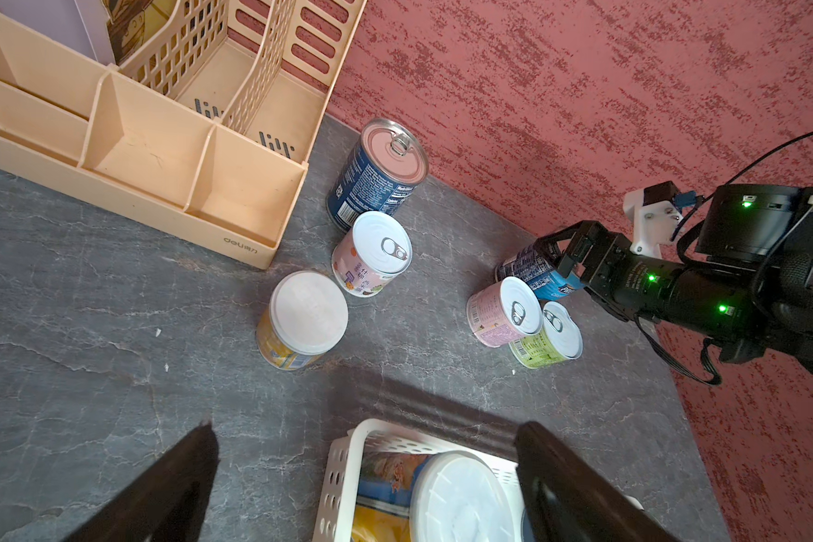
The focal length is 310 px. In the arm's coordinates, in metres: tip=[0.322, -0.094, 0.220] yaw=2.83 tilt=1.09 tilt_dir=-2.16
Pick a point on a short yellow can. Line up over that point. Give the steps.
Short yellow can: at (304, 319)
Spot straight below the gripper: (246, 455)
Error right in the image ≈ 0.015 m
Error up in the image ≈ 0.087 m
Image right, in the arm's axes = (cos(yaw), sin(yaw)) = (cos(2.83), sin(2.83)) = (-0.952, 0.307)
Image up, in the arm's axes = (-sin(yaw), cos(yaw)) = (-0.307, -0.952)
Move = error right × image right + error up × image up = 0.015 × (-0.952, 0.307) + 0.087 × (-0.307, -0.952) = (-0.041, -0.078) m
Goal = tip + move = (0.322, -0.094) + (-0.041, -0.078) = (0.281, -0.172) m
Distance to move = √((-0.041)² + (-0.078)²) = 0.088 m
Lined up already (within 0.02 m)? 0.088 ≥ 0.02, so no
